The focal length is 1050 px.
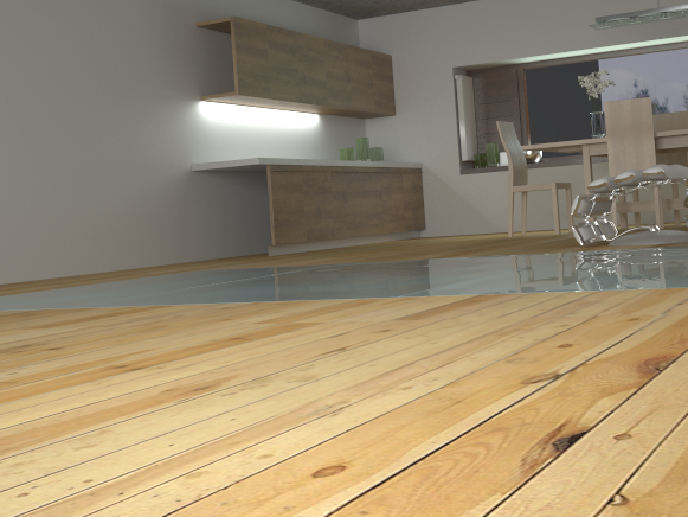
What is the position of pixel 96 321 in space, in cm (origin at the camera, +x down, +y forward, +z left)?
(19, 328, 76)

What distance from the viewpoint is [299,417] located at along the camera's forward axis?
4.68 feet

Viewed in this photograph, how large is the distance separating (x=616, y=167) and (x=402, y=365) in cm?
653

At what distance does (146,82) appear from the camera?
8.22 meters

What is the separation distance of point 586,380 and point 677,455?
49cm

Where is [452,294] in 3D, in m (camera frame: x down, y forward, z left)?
(0.11, 3.30, -0.34)

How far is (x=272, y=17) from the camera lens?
9.93 metres

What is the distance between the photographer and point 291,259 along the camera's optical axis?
24.9 ft

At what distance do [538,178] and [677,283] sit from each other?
305 inches

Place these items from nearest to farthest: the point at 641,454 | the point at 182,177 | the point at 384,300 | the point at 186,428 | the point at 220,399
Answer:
1. the point at 641,454
2. the point at 186,428
3. the point at 220,399
4. the point at 384,300
5. the point at 182,177

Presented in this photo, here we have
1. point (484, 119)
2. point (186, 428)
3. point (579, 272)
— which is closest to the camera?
point (186, 428)

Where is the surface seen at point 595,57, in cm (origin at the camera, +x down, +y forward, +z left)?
(-208, 1073, -261)

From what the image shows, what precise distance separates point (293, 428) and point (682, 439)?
486 millimetres

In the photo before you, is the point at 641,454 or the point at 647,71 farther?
the point at 647,71

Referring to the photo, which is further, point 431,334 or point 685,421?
point 431,334

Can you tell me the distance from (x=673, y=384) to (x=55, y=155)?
6.41 meters

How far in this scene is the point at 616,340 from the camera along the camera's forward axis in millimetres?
1945

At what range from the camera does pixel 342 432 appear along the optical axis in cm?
131

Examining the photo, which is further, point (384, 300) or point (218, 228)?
point (218, 228)

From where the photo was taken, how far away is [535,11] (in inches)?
417

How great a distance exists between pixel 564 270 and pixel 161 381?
2465mm

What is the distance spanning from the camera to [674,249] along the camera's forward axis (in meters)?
5.01

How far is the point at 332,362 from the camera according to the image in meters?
1.95
